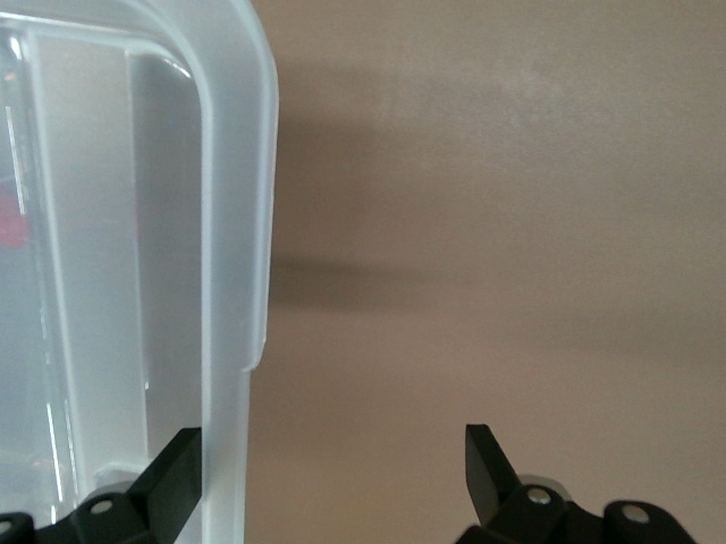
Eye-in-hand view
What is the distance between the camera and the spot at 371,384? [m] It's about 0.331 metres away.
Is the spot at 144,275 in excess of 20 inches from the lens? no
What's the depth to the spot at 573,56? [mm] I'd say 251 millimetres.
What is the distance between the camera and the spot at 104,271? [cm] Its depth is about 23.5 centimetres.
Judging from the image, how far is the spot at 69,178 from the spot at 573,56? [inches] Just about 11.1 inches.
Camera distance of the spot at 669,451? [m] It's 0.332 metres away.
